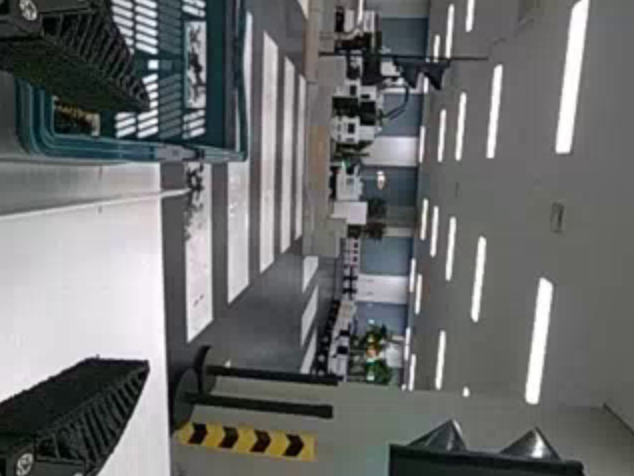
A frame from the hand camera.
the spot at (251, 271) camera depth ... 3.90 m
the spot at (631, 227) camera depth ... 2.80 m
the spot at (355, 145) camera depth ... 10.03 m
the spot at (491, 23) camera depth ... 6.47 m
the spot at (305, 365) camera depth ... 7.83 m
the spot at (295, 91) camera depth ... 5.46 m
